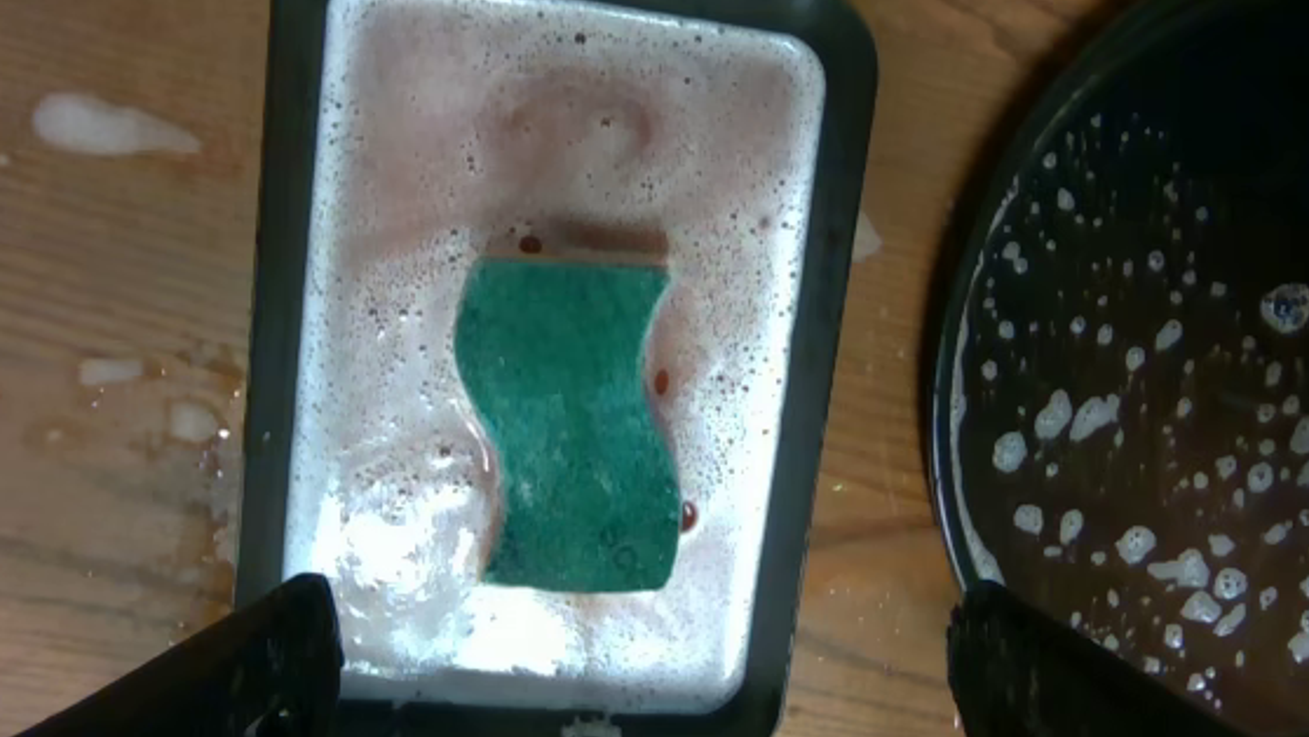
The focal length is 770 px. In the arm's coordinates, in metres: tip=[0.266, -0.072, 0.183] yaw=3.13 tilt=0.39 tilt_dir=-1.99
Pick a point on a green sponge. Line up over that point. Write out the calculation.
Green sponge: pixel (554, 315)
Going straight down, the gripper lands at: (567, 400)
Offset right in the picture ~ -0.003 m
Offset up in the picture ~ 0.029 m
Picture right, in the arm's axes = (cos(yaw), sin(yaw)) = (cos(3.13), sin(3.13)) = (-1.000, 0.012)
Picture up, in the arm's axes = (-sin(yaw), cos(yaw)) = (-0.012, -1.000)
Move = offset right * picture right + offset up * picture up = -0.003 * (-1.000, 0.012) + 0.029 * (-0.012, -1.000) = (0.003, -0.029) m
Target = tip + move = (0.266, -0.072) + (0.003, -0.029) = (0.269, -0.101) m
Distance to move = sqrt(0.003**2 + (-0.029)**2) = 0.029 m
Lined up before moving (within 0.02 m)? 0.029 >= 0.02, so no
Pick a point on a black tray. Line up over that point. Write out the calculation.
Black tray: pixel (418, 733)
Going straight down, the gripper lands at: (567, 400)
Offset right in the picture ~ -0.053 m
Offset up in the picture ~ -0.121 m
Picture right, in the arm's axes = (cos(yaw), sin(yaw)) = (cos(3.13), sin(3.13)) = (-1.000, 0.012)
Picture up, in the arm's axes = (-sin(yaw), cos(yaw)) = (-0.012, -1.000)
Move = offset right * picture right + offset up * picture up = -0.053 * (-1.000, 0.012) + (-0.121) * (-0.012, -1.000) = (0.054, 0.120) m
Target = tip + move = (0.266, -0.072) + (0.054, 0.120) = (0.320, 0.048) m
Distance to move = sqrt(0.054**2 + 0.120**2) = 0.132 m
Lined up before moving (within 0.02 m)? 0.132 >= 0.02, so no
